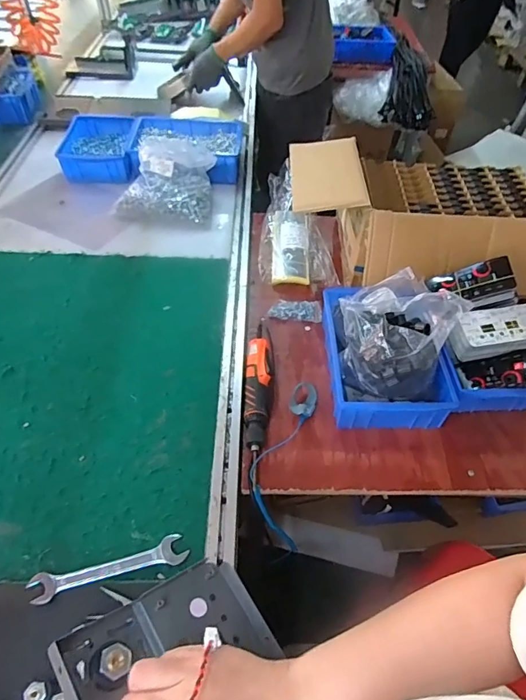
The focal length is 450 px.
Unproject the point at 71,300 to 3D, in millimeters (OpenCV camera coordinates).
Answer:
(-383, -98, 930)

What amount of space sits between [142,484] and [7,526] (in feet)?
0.61

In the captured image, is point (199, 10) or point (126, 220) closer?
point (126, 220)

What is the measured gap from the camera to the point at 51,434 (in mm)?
730

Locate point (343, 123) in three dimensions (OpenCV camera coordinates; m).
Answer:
(0.378, -1.056, 2.134)

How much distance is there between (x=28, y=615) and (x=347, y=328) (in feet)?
1.92

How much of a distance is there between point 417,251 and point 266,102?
3.163 ft

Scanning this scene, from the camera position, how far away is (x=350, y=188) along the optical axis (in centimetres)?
89.9

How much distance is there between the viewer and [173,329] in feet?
2.89

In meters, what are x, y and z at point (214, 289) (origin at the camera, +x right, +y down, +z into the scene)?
(-0.100, -0.125, 0.952)

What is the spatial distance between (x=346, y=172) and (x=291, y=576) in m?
0.91

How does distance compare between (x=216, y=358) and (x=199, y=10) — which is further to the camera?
(x=199, y=10)

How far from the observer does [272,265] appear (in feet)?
3.42

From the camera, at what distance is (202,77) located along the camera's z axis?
1512mm

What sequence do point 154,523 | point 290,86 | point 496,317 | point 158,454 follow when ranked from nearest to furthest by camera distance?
point 154,523 → point 158,454 → point 496,317 → point 290,86

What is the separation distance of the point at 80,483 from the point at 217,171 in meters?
0.86

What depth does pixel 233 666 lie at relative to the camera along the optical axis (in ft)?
0.95

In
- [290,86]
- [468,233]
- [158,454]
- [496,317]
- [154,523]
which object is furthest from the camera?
[290,86]

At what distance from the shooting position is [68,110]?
4.736 ft

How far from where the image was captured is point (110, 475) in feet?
2.26

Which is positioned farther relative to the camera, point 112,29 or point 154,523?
point 112,29

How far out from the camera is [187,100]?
1.53m

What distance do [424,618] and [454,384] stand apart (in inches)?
20.61
